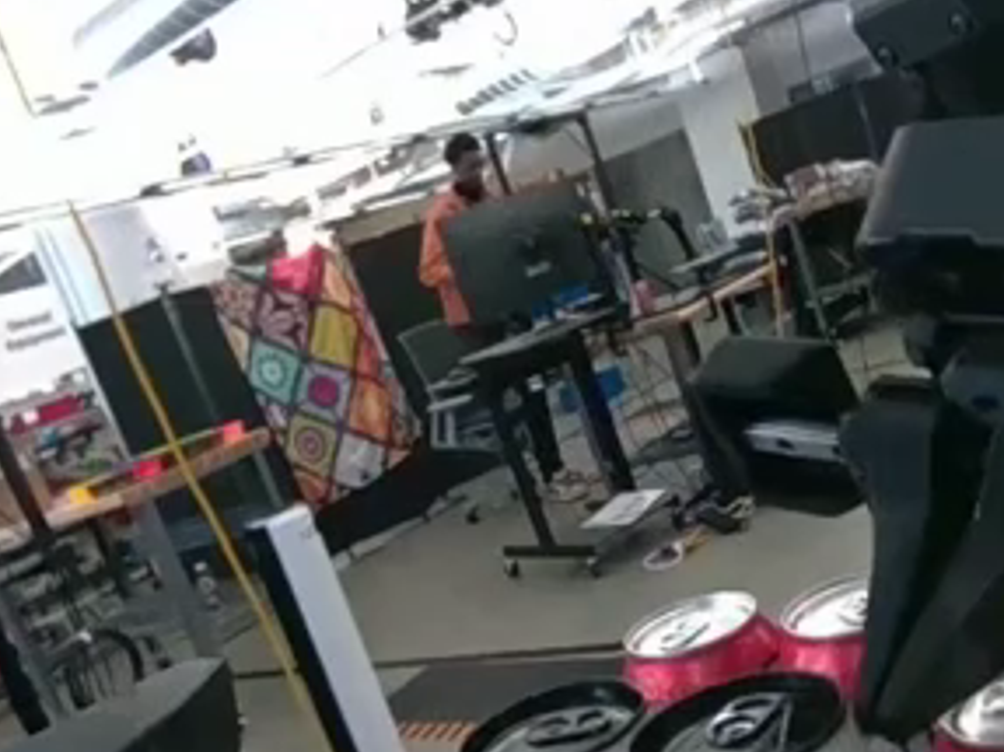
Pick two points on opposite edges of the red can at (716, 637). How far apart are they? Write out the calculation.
Real size ≈ 5.7 cm
Opposite edges: (625, 669), (767, 620)
Size in the image = √((767 − 625)² + (669 − 620)²) = 150 px
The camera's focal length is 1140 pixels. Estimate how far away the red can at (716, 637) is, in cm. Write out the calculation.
Distance from the camera = focal length × real size / size in the image = 1140 × 5.7 / 150 = 43.3 cm
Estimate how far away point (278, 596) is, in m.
2.62
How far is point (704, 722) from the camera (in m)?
0.28
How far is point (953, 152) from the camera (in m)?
0.26
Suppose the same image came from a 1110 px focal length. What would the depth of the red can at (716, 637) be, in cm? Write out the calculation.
Distance from the camera = focal length × real size / size in the image = 1110 × 5.7 / 150 = 42.2 cm
